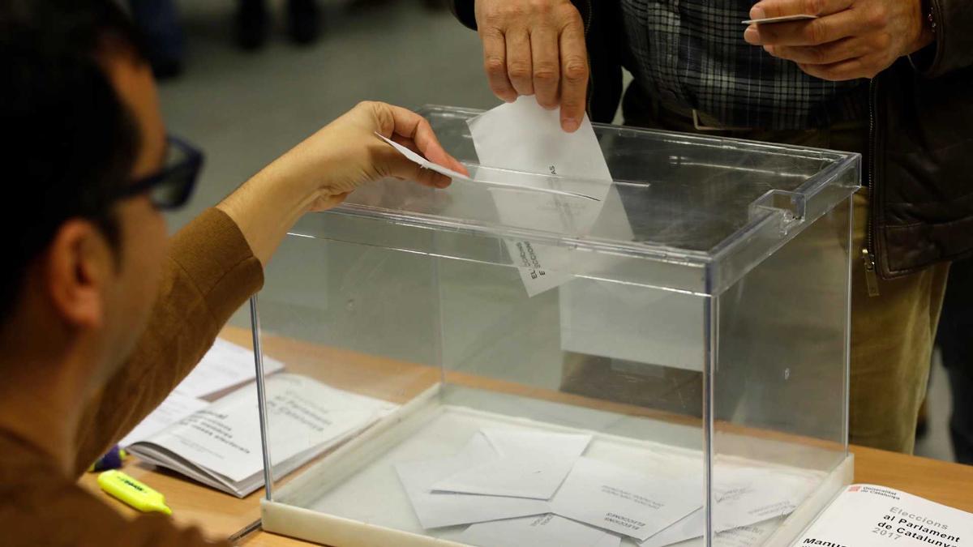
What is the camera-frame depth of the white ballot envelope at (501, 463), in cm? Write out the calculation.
Edges: (431, 489), (591, 437)
True size across the view: about 19.2 cm
Apparent size = sqrt((591 - 431)^2 + (489 - 437)^2) = 168 px
Focal length: about 2710 px
Depth = focal length * true size / apparent size = 2710 * 19.2 / 168 = 309.7 cm
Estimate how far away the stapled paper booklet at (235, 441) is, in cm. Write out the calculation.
Edges: (128, 450), (394, 405)
True size across the view: about 31.9 cm
Apparent size = sqrt((394 - 128)^2 + (450 - 405)^2) = 270 px
Depth = focal length * true size / apparent size = 2710 * 31.9 / 270 = 320.2 cm
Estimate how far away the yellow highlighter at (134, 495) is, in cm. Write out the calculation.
Edges: (99, 473), (171, 514)
True size across the view: about 9.7 cm
Apparent size = sqrt((171 - 99)^2 + (514 - 473)^2) = 83 px
Depth = focal length * true size / apparent size = 2710 * 9.7 / 83 = 316.7 cm
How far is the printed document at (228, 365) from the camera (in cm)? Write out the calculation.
Edges: (177, 393), (268, 357)
True size across the view: about 12.6 cm
Apparent size = sqrt((268 - 177)^2 + (393 - 357)^2) = 98 px
Depth = focal length * true size / apparent size = 2710 * 12.6 / 98 = 348.4 cm
